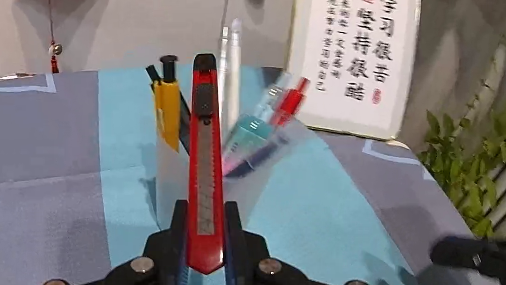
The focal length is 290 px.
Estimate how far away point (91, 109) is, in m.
0.310
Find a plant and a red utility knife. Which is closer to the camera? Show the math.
Plant: pixel (451, 172), depth ≈ 48.4 cm
Red utility knife: pixel (204, 187), depth ≈ 11.6 cm
Compare the depths: 11.6 < 48.4
Closer: red utility knife
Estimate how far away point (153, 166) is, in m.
0.262
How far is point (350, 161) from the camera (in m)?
0.307
